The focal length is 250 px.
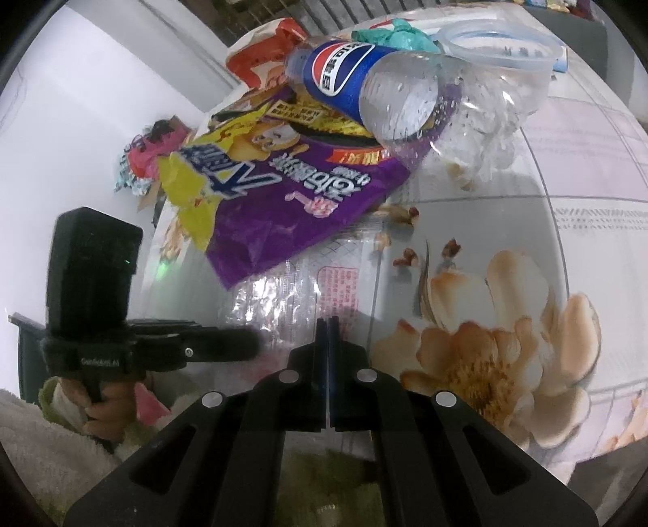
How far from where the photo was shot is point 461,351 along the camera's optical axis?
100mm

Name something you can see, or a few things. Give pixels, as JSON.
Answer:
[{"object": "empty Pepsi bottle", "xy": [364, 84]}, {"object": "clear plastic cup", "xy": [498, 77]}, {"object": "orange bag", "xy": [263, 53]}, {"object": "table", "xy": [567, 243]}]

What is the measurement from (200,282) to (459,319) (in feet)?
0.698

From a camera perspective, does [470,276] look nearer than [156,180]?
Yes

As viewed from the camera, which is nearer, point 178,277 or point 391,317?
point 391,317

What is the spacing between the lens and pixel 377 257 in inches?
5.32

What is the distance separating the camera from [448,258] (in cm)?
11.6

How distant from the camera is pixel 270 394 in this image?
0.068m

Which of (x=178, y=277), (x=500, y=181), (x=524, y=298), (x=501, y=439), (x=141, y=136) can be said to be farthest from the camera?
(x=141, y=136)

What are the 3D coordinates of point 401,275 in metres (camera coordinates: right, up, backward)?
(0.036, -0.004, -0.125)

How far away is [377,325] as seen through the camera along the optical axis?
0.400ft

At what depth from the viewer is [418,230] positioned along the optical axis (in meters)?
0.130

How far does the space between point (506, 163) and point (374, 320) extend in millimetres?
122

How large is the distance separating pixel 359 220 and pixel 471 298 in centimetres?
7.9

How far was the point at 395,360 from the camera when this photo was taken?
0.112 m

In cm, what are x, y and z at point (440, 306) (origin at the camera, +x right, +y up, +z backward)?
(5.2, -1.8, -11.1)

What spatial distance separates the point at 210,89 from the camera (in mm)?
956

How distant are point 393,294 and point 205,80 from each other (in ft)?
4.751
